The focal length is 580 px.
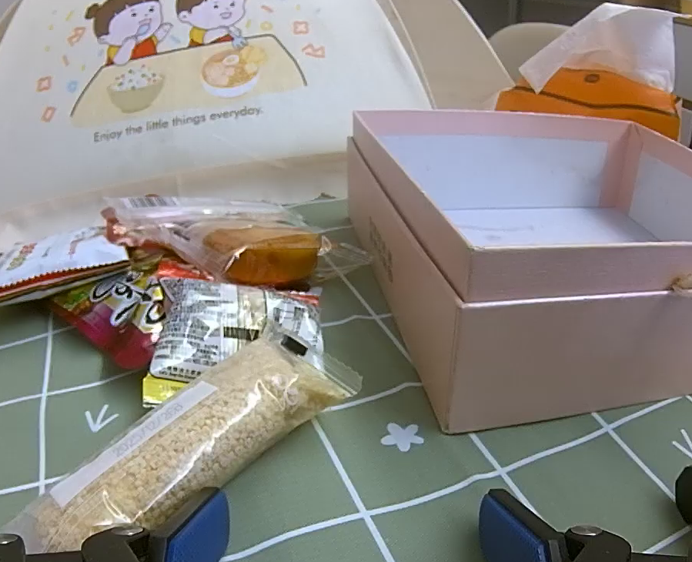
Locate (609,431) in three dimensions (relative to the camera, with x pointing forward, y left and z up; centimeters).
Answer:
(18.3, -9.3, -5.1)

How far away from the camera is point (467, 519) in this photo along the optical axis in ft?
0.498

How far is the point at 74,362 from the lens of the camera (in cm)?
22.3

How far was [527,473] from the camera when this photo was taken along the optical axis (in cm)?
16.8

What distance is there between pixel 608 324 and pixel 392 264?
0.095 meters

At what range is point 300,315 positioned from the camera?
215 millimetres

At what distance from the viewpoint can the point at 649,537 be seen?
0.463 ft

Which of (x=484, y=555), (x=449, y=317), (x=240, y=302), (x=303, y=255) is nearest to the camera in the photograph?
(x=484, y=555)

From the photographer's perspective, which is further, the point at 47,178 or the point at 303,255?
the point at 47,178

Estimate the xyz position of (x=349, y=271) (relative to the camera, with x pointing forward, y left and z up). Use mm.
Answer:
(285, -2, 5)

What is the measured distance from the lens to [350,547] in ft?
0.472

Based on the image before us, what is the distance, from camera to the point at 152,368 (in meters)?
0.179

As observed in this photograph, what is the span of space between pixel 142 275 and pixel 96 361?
0.044 metres

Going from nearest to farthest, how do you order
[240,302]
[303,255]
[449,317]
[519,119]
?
1. [449,317]
2. [240,302]
3. [303,255]
4. [519,119]

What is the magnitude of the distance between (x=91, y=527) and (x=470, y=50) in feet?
2.227

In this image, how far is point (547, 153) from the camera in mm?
349

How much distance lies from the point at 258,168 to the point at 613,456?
28.5 centimetres

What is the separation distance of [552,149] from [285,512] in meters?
0.288

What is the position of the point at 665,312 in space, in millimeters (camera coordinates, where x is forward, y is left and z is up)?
(175, -108, -8)

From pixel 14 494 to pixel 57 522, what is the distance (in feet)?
0.158

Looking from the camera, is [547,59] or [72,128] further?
[547,59]

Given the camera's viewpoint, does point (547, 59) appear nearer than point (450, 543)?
No

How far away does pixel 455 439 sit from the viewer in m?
0.183
